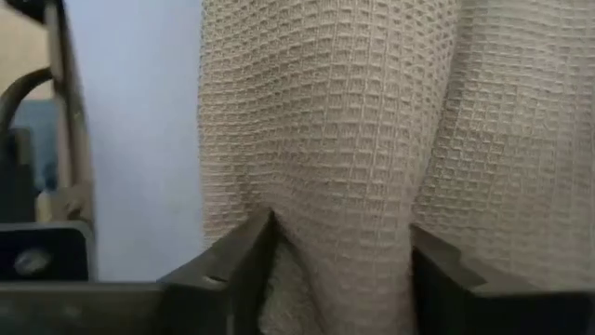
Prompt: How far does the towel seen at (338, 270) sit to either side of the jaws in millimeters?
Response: 1 millimetre to the right.

